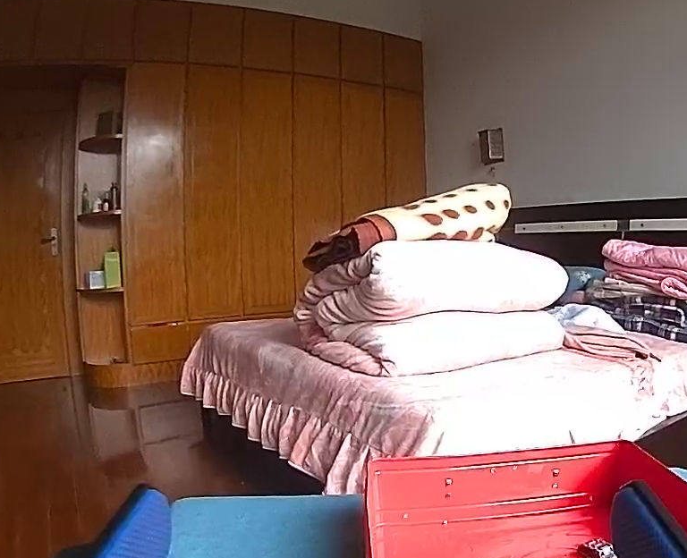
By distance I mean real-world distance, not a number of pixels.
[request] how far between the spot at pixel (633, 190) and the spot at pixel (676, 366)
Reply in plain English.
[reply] Somewhere around 155 centimeters.
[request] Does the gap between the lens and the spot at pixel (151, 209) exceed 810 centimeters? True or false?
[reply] false
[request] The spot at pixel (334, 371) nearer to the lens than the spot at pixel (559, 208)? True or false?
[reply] true
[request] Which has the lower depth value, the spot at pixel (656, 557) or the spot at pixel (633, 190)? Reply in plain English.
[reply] Going with the spot at pixel (656, 557).
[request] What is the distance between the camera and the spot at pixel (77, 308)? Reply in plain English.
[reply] It's roughly 348 centimeters from the lens.
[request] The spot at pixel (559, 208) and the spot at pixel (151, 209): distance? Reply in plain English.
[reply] Around 250 centimeters, point to point.
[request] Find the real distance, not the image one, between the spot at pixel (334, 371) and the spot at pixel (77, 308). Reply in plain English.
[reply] That's roughly 279 centimeters.
